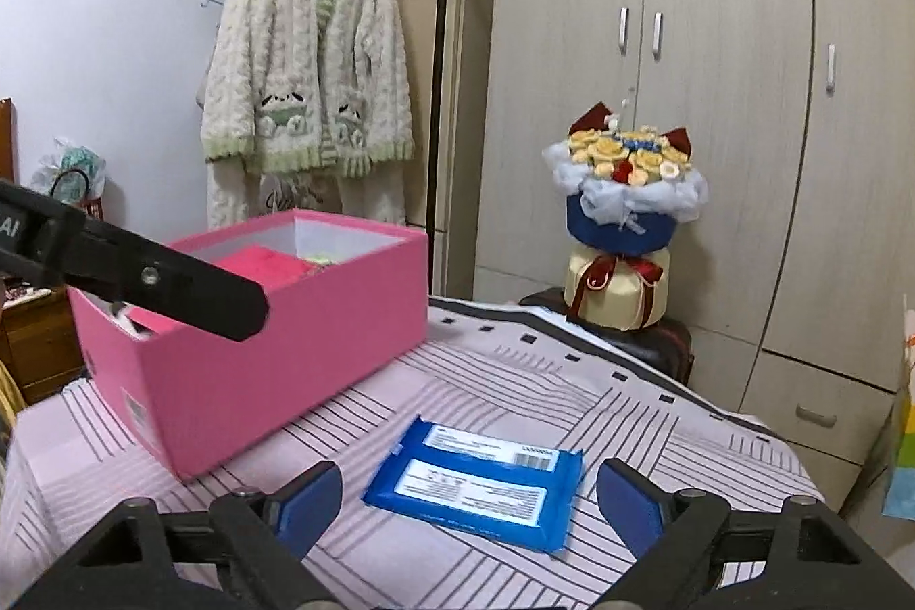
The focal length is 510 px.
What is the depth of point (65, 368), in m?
1.025
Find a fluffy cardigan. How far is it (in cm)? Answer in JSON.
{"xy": [307, 77], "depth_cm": 101.5}
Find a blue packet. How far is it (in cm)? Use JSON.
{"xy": [510, 492], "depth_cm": 30.4}
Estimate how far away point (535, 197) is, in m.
1.094
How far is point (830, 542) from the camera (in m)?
0.068
